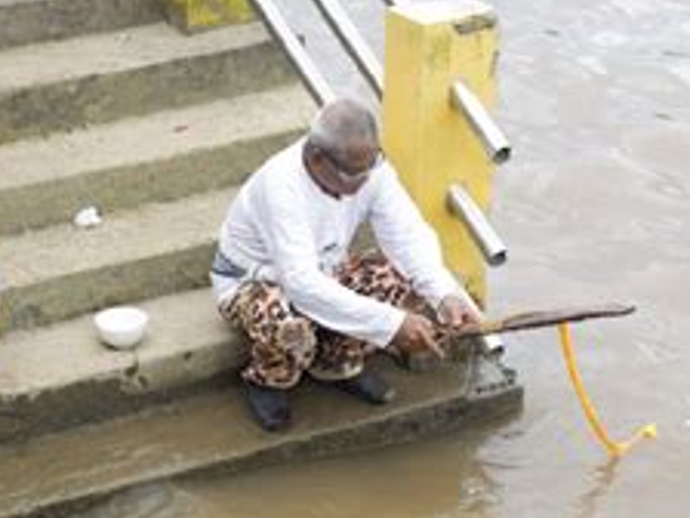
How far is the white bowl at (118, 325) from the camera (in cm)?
618.4
